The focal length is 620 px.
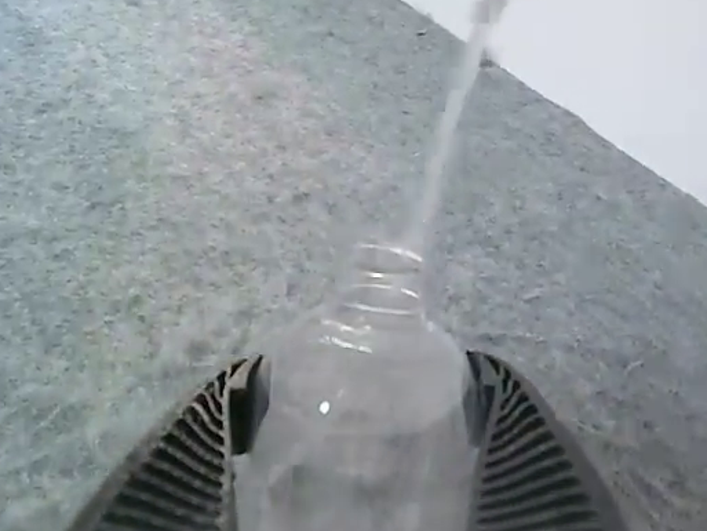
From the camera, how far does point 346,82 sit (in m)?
0.400

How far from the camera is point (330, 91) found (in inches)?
15.30

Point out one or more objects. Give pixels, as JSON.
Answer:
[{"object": "uncapped clear bottle", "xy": [353, 465]}]

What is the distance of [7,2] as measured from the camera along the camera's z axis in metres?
0.402

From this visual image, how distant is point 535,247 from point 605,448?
113 millimetres

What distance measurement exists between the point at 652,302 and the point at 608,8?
0.206 metres

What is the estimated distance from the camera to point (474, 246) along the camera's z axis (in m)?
0.322

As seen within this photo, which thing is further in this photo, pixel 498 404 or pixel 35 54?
pixel 35 54

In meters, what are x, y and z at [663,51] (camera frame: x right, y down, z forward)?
(0.197, -0.136, 0.382)

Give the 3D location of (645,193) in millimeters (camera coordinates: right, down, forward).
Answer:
(185, -45, 383)

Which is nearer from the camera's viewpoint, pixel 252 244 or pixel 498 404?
pixel 498 404

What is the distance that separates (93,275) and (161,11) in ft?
0.758

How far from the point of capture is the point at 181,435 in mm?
99

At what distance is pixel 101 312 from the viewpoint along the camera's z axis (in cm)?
26.2

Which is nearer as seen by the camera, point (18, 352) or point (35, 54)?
point (18, 352)

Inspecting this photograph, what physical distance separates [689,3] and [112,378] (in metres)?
0.378

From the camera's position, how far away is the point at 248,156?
336 mm

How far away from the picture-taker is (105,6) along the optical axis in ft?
1.375
